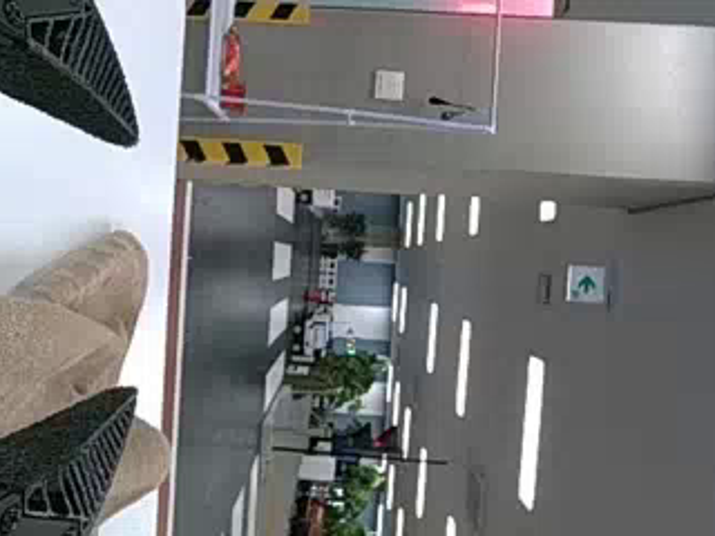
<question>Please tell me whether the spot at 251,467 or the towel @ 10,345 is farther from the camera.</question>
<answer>the spot at 251,467</answer>
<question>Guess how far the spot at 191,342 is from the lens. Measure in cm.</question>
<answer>330.6 centimetres</answer>
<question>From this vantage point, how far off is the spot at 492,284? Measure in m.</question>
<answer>5.549 metres</answer>
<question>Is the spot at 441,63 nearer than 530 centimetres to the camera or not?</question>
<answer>yes</answer>
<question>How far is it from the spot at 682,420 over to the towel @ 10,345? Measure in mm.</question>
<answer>2872 millimetres</answer>
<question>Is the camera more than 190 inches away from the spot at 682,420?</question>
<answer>no</answer>
